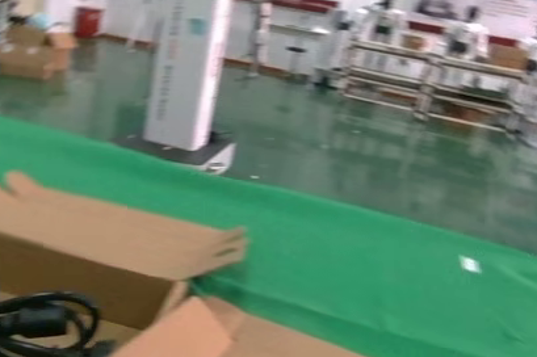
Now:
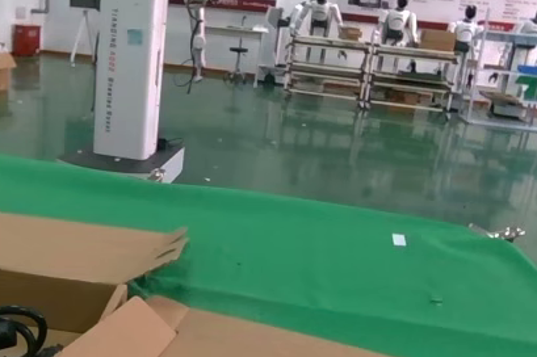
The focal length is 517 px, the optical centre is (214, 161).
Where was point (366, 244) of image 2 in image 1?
[435, 266]
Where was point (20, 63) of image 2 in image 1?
[79, 44]
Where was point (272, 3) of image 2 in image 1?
[335, 5]
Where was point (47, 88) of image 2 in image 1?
[103, 71]
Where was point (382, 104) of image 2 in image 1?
[440, 118]
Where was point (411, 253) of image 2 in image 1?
[484, 282]
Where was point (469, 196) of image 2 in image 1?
[526, 223]
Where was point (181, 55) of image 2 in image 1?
[238, 50]
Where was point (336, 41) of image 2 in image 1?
[399, 49]
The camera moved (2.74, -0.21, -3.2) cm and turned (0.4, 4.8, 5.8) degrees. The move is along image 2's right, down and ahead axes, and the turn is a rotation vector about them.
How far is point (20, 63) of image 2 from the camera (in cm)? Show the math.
Same point in image 1: (79, 44)
Lens distortion: small
Without the rotation = (79, 44) rotated by (-0.4, -4.8, -5.8) degrees = (21, 62)
Shift in x = 21 - 20 = 1 px, too small to triangulate
Depth by eye ≈ 651.3 cm
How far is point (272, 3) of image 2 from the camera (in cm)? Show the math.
Same point in image 1: (335, 5)
Lens distortion: small
Without the rotation = (335, 5) rotated by (-0.4, -4.8, -5.8) degrees = (274, 2)
Shift in x = 274 - 272 = 2 px, too small to triangulate
Depth by eye ≈ 647.1 cm
